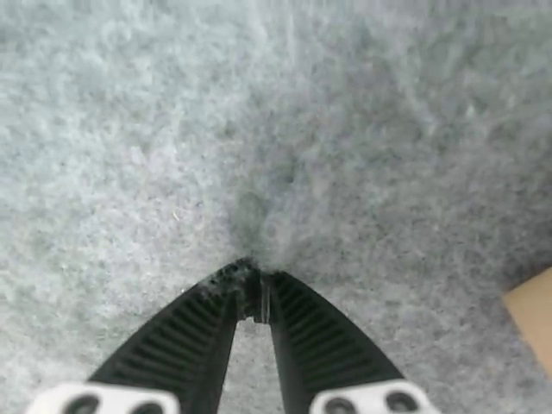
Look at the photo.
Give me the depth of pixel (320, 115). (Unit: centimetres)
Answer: It's 10.1 cm away.
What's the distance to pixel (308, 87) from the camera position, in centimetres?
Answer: Approximately 9.8 cm.
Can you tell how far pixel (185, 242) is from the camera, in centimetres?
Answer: 11.6 cm.
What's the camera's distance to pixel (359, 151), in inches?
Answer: Its depth is about 4.1 in.
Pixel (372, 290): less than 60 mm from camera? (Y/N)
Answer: N
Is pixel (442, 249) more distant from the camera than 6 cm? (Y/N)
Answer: Y
